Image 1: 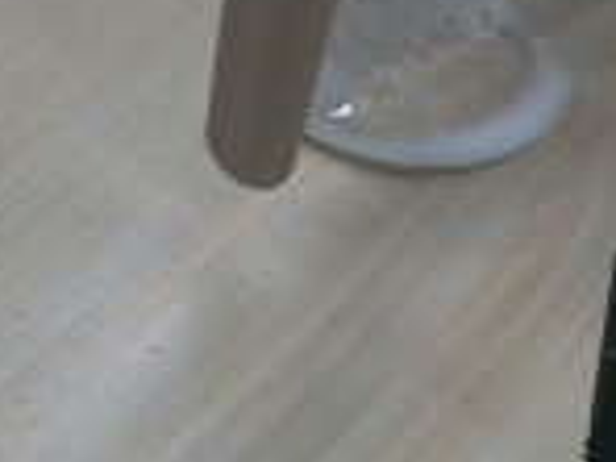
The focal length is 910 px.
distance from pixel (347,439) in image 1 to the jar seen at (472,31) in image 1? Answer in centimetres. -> 7.8
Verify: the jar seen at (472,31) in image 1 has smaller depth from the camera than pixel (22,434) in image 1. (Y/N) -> N
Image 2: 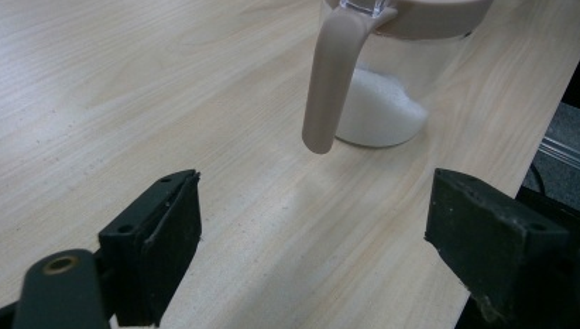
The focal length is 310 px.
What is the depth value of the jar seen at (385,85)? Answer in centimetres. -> 15.9
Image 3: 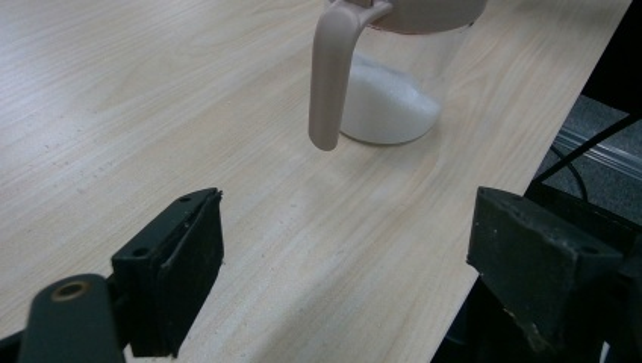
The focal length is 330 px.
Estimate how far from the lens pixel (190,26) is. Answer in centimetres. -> 28.0
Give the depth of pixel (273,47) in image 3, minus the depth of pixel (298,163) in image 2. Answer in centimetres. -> 8.2
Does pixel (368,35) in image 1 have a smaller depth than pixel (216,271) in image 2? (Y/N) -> N
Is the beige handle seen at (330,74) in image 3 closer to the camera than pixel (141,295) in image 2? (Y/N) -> N
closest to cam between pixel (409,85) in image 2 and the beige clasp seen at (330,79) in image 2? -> beige clasp seen at (330,79) in image 2
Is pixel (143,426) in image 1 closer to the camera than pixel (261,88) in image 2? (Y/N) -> Y
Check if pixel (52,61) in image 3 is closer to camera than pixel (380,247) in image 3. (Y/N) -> N
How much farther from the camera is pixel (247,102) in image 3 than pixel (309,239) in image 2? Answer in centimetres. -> 7.1
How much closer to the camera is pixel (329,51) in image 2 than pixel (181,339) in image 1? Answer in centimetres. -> 4.4
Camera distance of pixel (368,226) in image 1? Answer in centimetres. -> 18.7
